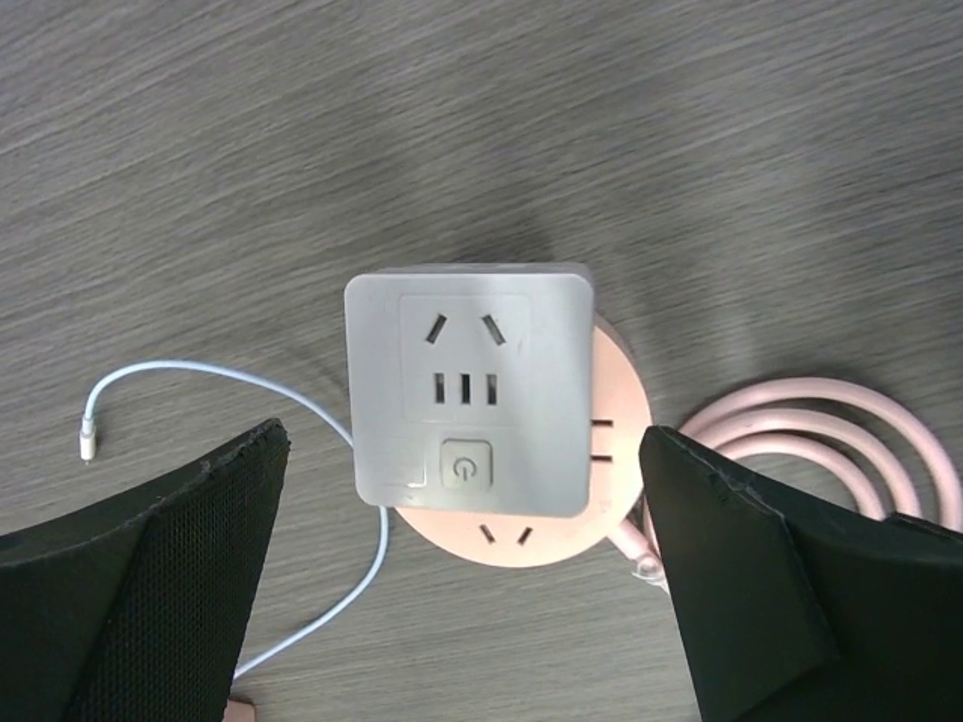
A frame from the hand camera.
**Would a camera move just long enough to touch the white plug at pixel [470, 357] be too short to touch the socket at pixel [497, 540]?**
Yes

**If the white plug were put where the socket is and the socket where the white plug is, would the socket be moving toward the camera?**
Yes

